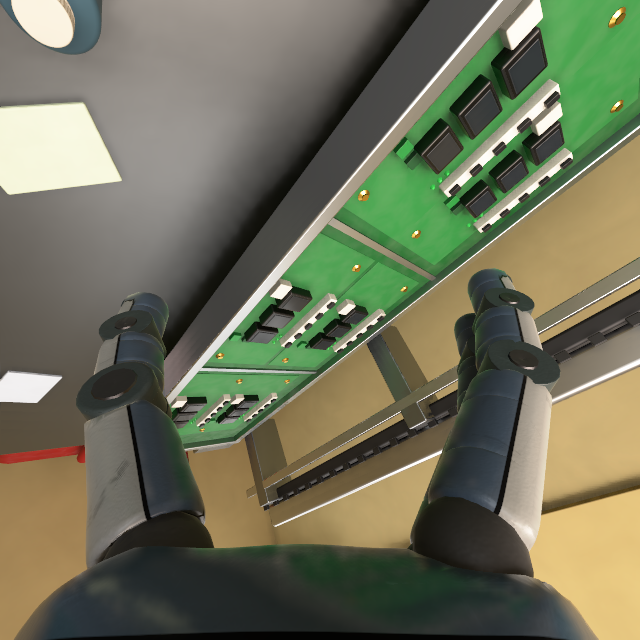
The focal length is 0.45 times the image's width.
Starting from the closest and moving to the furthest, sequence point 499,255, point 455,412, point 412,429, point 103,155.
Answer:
point 103,155
point 455,412
point 412,429
point 499,255

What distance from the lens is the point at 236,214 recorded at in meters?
0.563

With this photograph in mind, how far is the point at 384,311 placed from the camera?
757mm

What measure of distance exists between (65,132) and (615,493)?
1.843m

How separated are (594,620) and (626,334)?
1262mm

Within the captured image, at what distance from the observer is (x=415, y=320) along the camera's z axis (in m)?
1.842

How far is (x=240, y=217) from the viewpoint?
571 millimetres

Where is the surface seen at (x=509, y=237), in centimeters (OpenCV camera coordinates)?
(96.2, -41.9, 155.2)

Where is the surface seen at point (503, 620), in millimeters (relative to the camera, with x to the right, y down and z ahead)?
(19, 31, 31)

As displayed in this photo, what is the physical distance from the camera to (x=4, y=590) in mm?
1446

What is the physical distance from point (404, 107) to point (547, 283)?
4.735 feet

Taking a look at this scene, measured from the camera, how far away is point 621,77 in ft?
1.393

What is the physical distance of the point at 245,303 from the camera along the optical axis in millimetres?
510

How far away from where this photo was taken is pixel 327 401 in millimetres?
2227

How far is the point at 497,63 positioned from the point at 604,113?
277 mm

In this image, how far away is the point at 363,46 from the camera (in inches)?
16.52

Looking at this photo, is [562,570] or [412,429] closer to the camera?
[412,429]

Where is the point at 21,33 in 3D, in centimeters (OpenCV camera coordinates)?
(-30.1, -28.9, 30.8)

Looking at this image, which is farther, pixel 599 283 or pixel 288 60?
pixel 599 283

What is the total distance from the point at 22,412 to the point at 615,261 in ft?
6.990

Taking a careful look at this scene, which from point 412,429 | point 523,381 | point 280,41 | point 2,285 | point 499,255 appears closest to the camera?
point 523,381

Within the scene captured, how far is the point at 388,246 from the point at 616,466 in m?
1.385

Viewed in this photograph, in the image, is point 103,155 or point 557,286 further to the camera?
point 557,286
